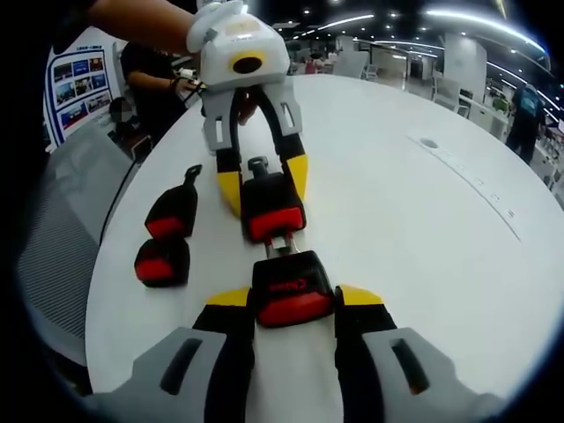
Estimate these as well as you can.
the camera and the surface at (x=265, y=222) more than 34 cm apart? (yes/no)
No.

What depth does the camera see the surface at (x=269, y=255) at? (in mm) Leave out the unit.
151

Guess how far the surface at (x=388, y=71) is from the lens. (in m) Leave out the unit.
3.617

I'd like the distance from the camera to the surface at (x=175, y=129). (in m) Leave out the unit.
0.557

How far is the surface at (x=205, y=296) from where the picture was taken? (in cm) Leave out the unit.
13.0

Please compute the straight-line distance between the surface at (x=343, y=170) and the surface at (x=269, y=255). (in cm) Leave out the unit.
15.2

